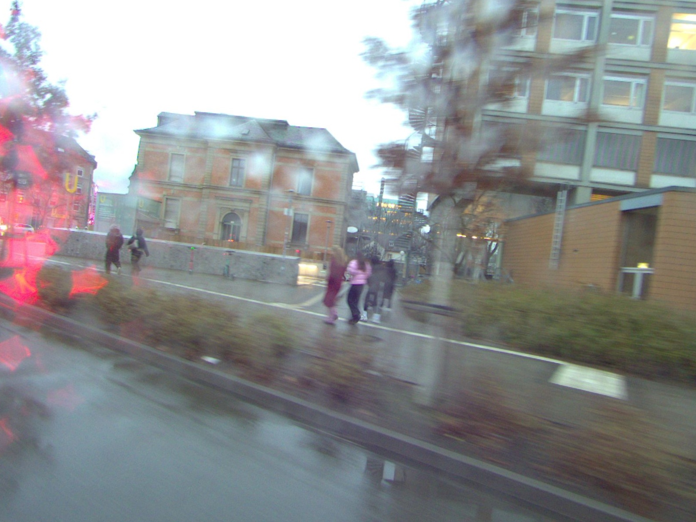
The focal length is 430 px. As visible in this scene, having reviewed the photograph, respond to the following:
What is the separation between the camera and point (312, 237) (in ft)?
129

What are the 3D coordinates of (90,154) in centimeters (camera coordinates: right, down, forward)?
(-724, -288, 1213)

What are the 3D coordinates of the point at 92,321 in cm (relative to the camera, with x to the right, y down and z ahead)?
(-433, 99, 725)

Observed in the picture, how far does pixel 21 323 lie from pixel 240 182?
4022 centimetres

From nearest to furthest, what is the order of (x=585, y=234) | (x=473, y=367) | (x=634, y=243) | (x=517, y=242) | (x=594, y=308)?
1. (x=473, y=367)
2. (x=594, y=308)
3. (x=634, y=243)
4. (x=585, y=234)
5. (x=517, y=242)

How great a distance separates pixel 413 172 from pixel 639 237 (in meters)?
16.0

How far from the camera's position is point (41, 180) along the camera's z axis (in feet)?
37.6

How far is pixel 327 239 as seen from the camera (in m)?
32.7

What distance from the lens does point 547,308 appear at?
9722mm

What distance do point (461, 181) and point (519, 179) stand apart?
898mm

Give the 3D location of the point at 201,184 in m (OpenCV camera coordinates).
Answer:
(-13.66, -6.86, 40.13)

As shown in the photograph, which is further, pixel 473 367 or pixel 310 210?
pixel 310 210

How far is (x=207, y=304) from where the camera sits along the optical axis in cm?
747

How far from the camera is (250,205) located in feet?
128

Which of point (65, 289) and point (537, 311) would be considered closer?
point (65, 289)

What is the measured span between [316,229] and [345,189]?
4341mm

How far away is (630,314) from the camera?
27.3 ft

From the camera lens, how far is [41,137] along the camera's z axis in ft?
35.8

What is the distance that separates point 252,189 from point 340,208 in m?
8.04

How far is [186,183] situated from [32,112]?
30.2m

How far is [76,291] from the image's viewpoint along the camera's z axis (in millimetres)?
7672

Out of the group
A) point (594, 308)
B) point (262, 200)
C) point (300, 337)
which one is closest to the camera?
point (300, 337)
